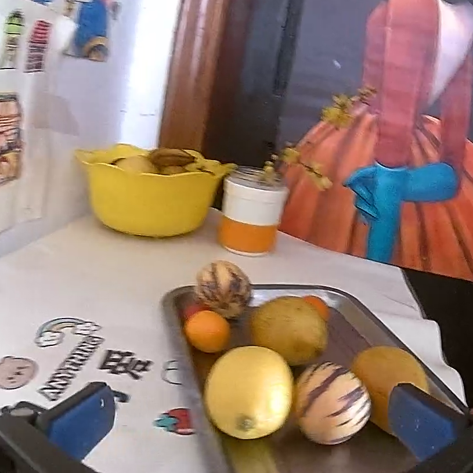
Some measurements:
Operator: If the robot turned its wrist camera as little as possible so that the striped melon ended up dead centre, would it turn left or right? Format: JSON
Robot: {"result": "right"}
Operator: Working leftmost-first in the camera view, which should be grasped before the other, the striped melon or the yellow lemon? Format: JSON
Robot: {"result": "the yellow lemon"}
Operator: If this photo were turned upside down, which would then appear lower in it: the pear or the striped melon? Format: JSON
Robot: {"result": "the pear"}
